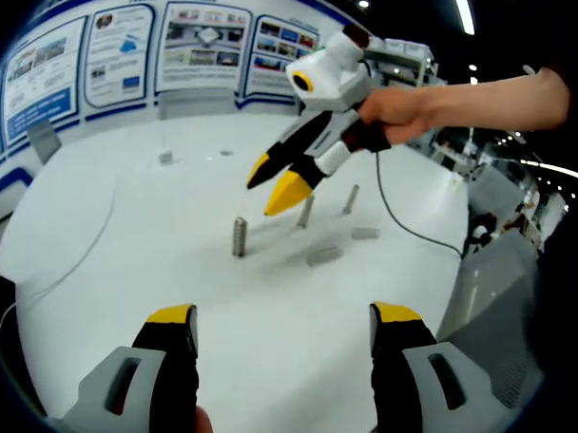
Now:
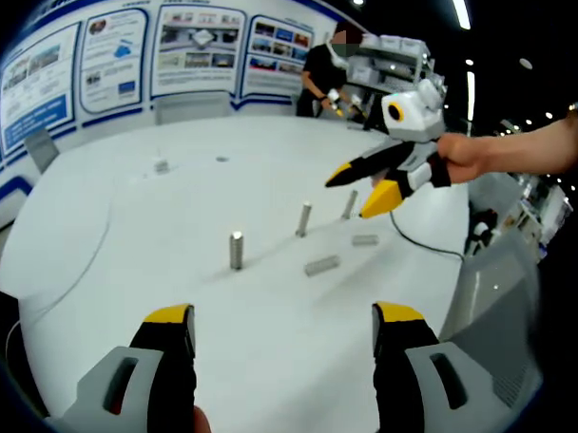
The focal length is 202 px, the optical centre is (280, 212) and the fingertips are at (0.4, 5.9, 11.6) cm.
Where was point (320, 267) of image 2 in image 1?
[322, 258]
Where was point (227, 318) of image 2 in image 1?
[229, 305]
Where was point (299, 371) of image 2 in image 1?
[300, 363]
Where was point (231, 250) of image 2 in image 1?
[234, 236]
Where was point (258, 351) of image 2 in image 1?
[259, 340]
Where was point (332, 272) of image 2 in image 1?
[334, 264]
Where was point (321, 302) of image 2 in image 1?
[323, 294]
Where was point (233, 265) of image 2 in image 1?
[235, 252]
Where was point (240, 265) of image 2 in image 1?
[242, 252]
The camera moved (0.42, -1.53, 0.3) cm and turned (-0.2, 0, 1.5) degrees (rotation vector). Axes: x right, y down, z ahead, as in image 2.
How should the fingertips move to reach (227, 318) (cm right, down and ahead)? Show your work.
In image 1: (229, 305)
Lens distortion: too large to triangulate
Depth by eye ≈ 19.2 cm
Right of the camera ≈ -5.7 cm
Down from the camera ≈ 11.5 cm
Offset = (right, down, depth) − fingertips = (-5.7, 11.5, 19.2) − (0.4, 5.9, 11.6) = (-6.1, 5.6, 7.6) cm
Would the fingertips close on that exact spot? no
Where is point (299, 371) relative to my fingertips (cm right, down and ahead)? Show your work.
In image 1: (300, 363)
Lens distortion: too large to triangulate
Depth by eye ≈ 15.3 cm
Right of the camera ≈ 2.0 cm
Down from the camera ≈ 15.7 cm
Offset = (right, down, depth) − fingertips = (2.0, 15.7, 15.3) − (0.4, 5.9, 11.6) = (1.6, 9.8, 3.7) cm
Would the fingertips close on that exact spot? no
